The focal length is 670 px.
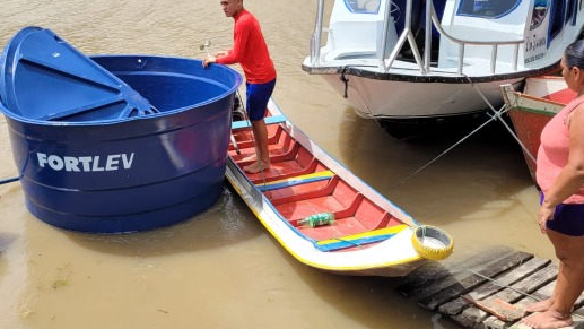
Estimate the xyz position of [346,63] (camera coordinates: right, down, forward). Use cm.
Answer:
(57, -106, 706)

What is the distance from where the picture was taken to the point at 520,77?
711 centimetres

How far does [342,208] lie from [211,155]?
128 cm

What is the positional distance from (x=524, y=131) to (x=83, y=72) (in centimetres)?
446

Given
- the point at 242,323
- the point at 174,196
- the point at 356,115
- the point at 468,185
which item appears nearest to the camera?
the point at 242,323

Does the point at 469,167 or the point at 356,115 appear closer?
the point at 469,167

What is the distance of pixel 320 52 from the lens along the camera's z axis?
7.18 meters

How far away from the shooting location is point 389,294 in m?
5.24

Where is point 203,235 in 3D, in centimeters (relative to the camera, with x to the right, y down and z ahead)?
(-80, 65, 610)

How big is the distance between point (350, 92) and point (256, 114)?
121 cm

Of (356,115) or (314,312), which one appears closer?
(314,312)

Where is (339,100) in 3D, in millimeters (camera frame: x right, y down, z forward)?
(681, -932, 9705)

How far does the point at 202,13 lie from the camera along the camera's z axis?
14766 mm

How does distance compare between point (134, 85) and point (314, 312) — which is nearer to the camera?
point (314, 312)

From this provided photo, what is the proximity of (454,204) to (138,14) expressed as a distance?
10149 mm

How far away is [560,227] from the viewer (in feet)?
13.1

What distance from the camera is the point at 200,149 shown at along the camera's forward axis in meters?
5.92

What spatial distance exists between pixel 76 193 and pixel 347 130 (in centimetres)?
393

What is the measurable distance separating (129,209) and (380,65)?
9.14 feet

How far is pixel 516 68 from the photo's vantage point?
7.16 m

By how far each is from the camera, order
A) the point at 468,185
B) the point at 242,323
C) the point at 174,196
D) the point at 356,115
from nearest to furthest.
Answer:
the point at 242,323, the point at 174,196, the point at 468,185, the point at 356,115

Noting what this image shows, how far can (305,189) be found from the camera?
21.2ft

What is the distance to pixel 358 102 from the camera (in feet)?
23.8
